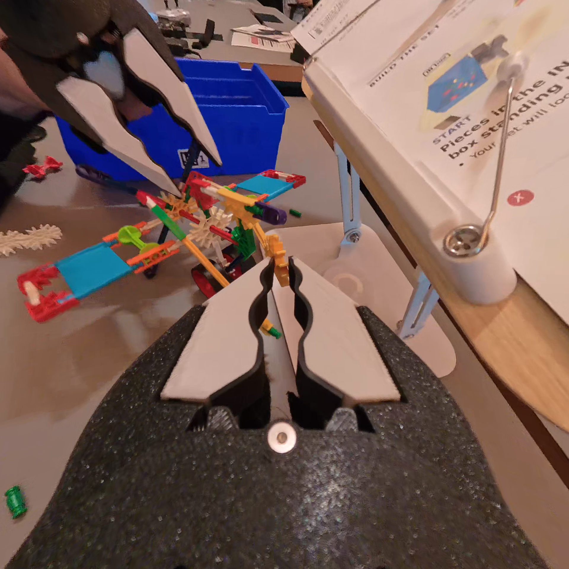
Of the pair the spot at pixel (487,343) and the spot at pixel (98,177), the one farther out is the spot at pixel (98,177).
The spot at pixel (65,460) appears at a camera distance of 16.7 cm.
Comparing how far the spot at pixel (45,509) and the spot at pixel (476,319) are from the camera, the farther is the spot at pixel (45,509).
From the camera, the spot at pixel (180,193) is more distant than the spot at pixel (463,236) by 13.7 cm.
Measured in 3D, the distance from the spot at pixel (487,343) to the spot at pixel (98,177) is 41.3 cm.
